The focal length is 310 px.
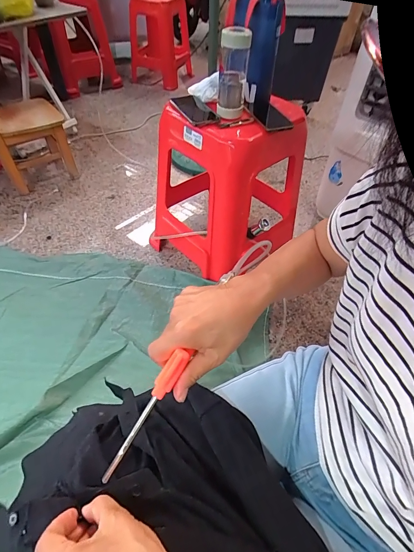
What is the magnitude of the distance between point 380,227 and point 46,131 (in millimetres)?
1355

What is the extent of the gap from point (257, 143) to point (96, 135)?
1224 mm

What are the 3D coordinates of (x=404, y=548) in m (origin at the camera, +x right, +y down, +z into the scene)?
(0.192, 0.265, 0.304)

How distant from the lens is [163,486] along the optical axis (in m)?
0.33

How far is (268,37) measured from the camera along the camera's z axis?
71.9cm

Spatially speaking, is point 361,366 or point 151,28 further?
point 151,28

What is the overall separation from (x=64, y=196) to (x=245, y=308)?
49.41 inches

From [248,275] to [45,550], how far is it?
0.31m

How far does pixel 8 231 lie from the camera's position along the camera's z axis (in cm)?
117.7

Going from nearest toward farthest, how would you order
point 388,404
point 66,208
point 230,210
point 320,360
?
point 388,404
point 320,360
point 230,210
point 66,208

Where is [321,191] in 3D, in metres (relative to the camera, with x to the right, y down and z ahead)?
(0.417, -0.309, 1.134)

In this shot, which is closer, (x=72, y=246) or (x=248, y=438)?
(x=248, y=438)

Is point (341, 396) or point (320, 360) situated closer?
point (341, 396)

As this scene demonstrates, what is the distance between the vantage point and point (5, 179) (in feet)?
4.47

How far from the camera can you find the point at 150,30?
2.01 meters

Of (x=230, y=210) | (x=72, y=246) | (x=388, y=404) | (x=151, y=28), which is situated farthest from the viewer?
(x=151, y=28)

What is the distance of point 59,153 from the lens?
135.3 centimetres

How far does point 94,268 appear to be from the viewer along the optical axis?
107.7 cm

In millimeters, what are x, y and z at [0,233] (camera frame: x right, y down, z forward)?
(-775, -159, 1169)

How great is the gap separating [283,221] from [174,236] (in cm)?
35.1

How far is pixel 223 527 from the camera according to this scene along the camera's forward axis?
31.5 cm

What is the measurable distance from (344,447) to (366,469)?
30 millimetres

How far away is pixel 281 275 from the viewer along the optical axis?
35.9cm
